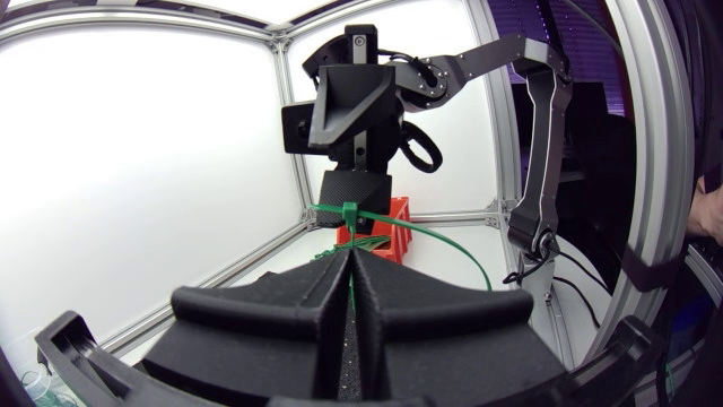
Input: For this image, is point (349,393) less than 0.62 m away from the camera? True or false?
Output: true
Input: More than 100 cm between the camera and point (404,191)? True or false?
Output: false
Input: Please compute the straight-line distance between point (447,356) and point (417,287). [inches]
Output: 0.8 in
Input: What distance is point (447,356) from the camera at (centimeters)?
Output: 3.4 cm
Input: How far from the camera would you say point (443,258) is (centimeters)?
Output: 58.5 cm
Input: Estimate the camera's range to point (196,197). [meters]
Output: 0.604 m
